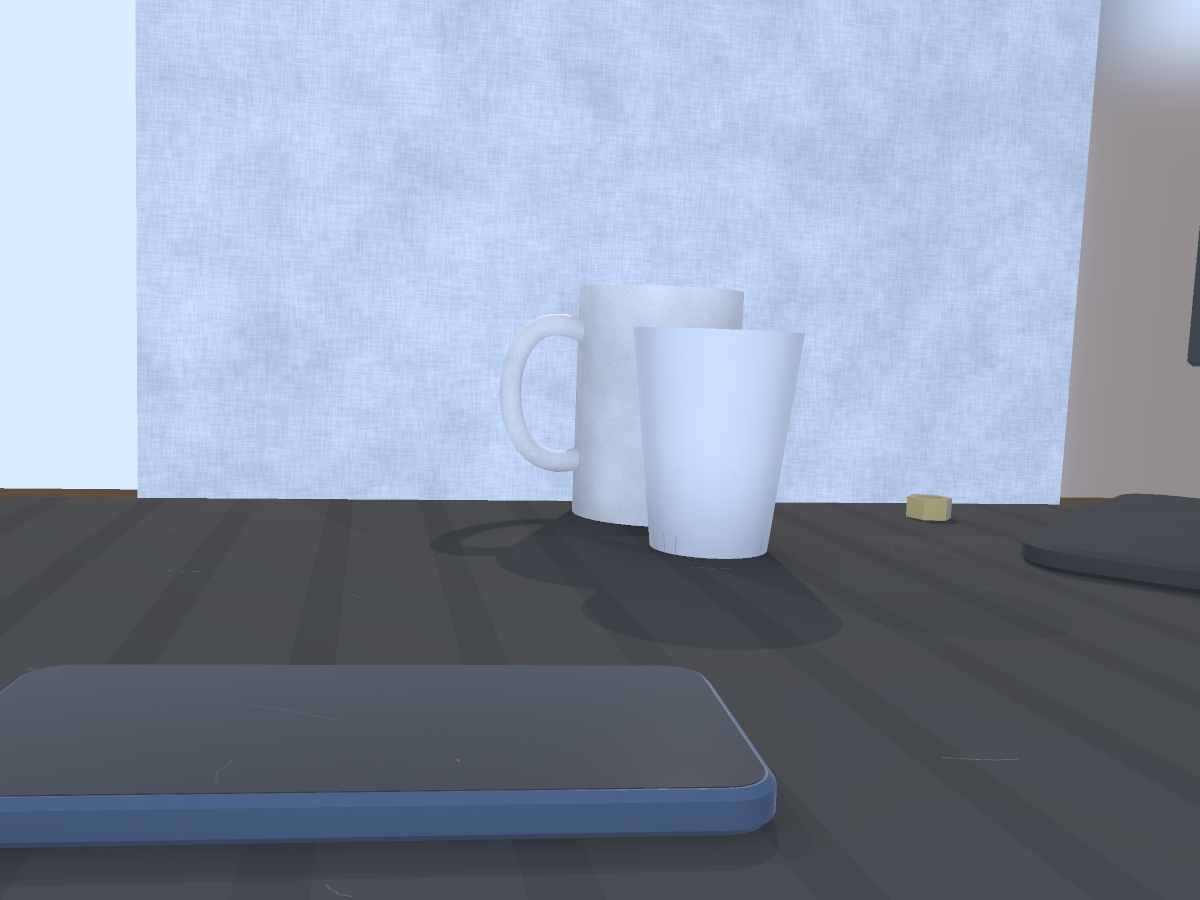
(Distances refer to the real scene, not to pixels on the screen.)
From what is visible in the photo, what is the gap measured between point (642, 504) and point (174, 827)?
0.322 metres

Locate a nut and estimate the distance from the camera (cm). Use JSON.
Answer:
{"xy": [929, 507], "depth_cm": 52.3}

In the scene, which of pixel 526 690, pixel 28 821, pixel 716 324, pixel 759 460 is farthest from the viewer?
pixel 716 324

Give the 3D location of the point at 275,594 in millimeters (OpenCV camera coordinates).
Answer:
(-99, 44, 329)

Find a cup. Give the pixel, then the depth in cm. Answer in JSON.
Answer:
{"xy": [714, 435], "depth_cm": 40.0}

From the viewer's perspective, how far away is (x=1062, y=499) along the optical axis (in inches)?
214.18

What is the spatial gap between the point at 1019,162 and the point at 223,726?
915mm

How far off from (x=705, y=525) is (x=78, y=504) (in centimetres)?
27.8

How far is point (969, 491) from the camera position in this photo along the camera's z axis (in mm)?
967

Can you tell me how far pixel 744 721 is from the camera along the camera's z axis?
23.4 cm

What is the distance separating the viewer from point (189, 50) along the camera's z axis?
797 millimetres

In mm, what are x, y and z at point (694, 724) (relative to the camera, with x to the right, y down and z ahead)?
(18, 53, 207)

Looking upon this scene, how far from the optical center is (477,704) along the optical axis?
21.4cm

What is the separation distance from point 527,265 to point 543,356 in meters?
0.074

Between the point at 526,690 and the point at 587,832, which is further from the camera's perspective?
the point at 526,690

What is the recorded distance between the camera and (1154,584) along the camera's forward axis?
1.273 feet

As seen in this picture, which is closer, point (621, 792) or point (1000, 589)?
point (621, 792)

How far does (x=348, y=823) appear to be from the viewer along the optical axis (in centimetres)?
17.0

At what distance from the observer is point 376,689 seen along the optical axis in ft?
0.723
